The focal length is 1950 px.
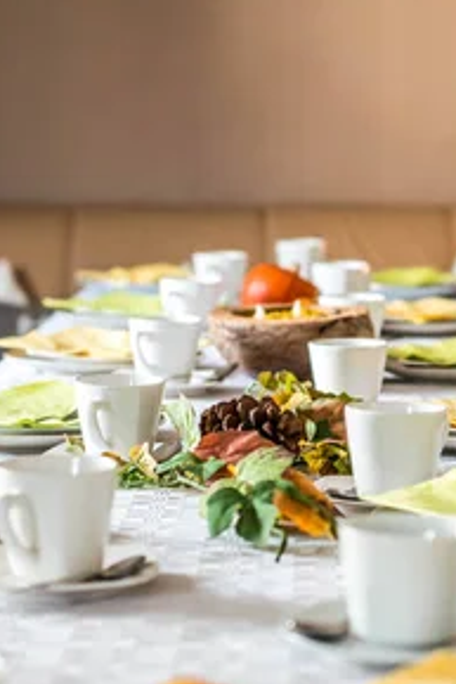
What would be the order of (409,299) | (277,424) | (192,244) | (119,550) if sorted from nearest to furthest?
(119,550)
(277,424)
(409,299)
(192,244)

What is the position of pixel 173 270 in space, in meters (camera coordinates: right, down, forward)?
(-0.10, -0.13, 3.53)

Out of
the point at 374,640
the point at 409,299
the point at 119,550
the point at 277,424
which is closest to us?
the point at 374,640

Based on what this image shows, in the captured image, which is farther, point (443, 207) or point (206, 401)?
point (443, 207)

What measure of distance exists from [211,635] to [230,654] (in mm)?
42

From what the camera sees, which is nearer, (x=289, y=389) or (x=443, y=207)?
(x=289, y=389)

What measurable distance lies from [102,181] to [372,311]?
8.63ft

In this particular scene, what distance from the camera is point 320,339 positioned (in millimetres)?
2082

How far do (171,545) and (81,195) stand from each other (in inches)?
140

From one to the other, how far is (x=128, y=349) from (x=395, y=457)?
1006 millimetres

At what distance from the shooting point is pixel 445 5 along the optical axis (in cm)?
480

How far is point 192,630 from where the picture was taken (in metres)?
1.13

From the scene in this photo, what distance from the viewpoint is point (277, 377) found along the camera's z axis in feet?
5.79

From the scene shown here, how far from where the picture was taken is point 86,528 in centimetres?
121

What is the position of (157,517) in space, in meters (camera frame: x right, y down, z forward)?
(-0.05, 0.13, 1.48)

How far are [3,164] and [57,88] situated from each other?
0.23 m

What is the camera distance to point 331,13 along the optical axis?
190 inches

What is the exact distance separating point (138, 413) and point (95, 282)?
188 cm

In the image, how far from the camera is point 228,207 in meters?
4.81

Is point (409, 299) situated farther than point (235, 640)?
Yes

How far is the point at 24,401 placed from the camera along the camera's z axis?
6.29 feet

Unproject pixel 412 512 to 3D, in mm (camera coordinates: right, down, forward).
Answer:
(132, 122, 1390)

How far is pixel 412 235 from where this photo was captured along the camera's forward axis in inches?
181
